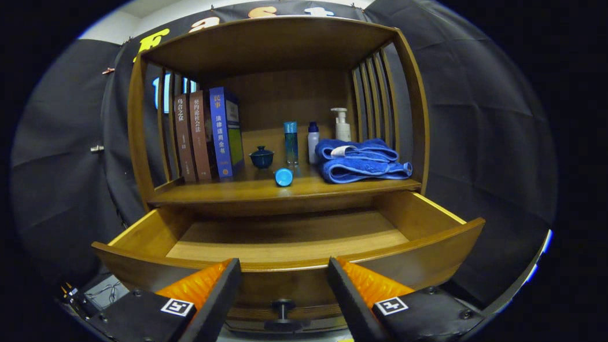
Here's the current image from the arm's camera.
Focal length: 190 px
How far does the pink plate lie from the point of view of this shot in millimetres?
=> Not visible.
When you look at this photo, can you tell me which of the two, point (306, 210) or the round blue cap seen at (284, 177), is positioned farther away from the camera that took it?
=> Point (306, 210).
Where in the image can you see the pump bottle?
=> (340, 124)
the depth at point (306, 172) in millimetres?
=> Approximately 456 mm.
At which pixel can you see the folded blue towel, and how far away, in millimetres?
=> (361, 164), 354 mm
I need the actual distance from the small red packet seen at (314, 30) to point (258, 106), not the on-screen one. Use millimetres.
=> Not in frame.
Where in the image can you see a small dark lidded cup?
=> (261, 157)
